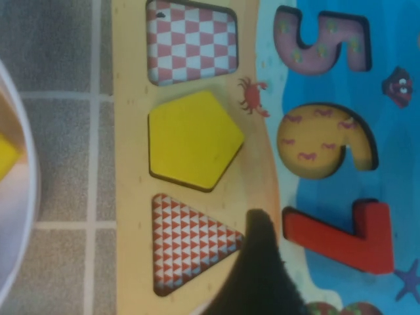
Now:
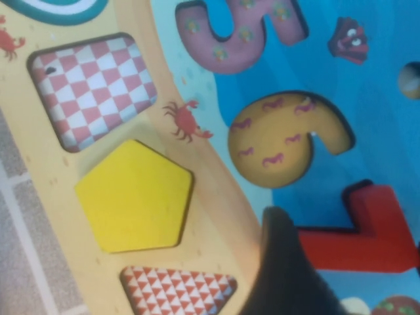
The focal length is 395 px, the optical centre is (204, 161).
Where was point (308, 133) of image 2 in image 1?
[343, 146]
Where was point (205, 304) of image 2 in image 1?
[210, 251]
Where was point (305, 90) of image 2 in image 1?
[353, 110]
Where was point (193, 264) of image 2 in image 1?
[215, 213]
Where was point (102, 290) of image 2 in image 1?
[133, 205]
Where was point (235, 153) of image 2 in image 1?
[280, 139]
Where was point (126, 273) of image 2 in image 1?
[156, 200]
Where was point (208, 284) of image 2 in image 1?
[218, 236]
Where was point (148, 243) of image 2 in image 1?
[190, 178]
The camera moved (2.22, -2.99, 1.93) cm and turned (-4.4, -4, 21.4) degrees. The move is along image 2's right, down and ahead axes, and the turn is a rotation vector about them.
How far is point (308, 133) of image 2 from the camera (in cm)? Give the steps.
In image 1: (343, 146)
Lens distortion: small
With the camera's turn undone = (343, 146) rotated by (4.4, 4, -21.4) degrees = (354, 58)
Shift in y = 58 - 133 = -75 px
Pixels from centre = 58 - 161 = -103 px
Depth = (focal length * move down - pixels from centre * move ahead) / shift = (395 * (-2.99) - (-103) * 1.93) / (-75) = (-1181.05 - (-198.79)) / (-75) = -982.26 / (-75) = 13.1 cm
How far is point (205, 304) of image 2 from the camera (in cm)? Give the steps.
In image 1: (210, 251)
Lens distortion: small
With the camera's turn undone = (210, 251) rotated by (4.4, 4, -21.4) degrees = (263, 207)
Shift in y = 207 - 304 = -97 px
Pixels from centre = 207 - 161 = 46 px
Depth = (focal length * move down - pixels from centre * move ahead) / shift = (395 * (-2.99) - 46 * 1.93) / (-97) = (-1181.05 - 88.78) / (-97) = -1269.83 / (-97) = 13.1 cm
